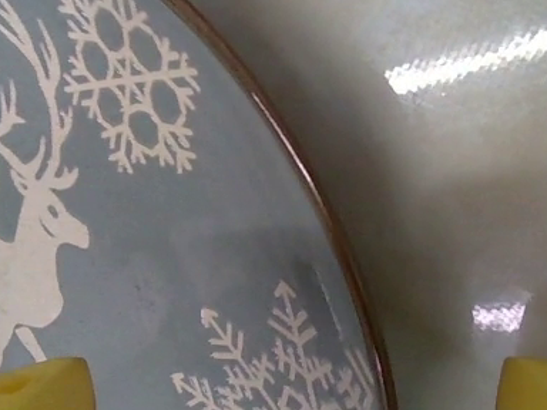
From the viewpoint of this photo, the spot at column 456, row 197 is 9.6 centimeters away.
From the viewpoint of this photo, the spot at column 318, row 73 is 10.4 centimeters away.
From the viewpoint of this photo, the reindeer plate at column 121, row 227 is 13.3 centimeters away.
From the viewpoint of this photo, the spot at column 536, row 305 is 9.4 centimeters away.
From the viewpoint of this photo, the spot at column 191, row 241 is 12.2 centimeters away.
From the viewpoint of this photo, the spot at column 97, row 328 is 15.3 centimeters away.
The picture puts the spot at column 160, row 208 at a depth of 12.3 centimeters.
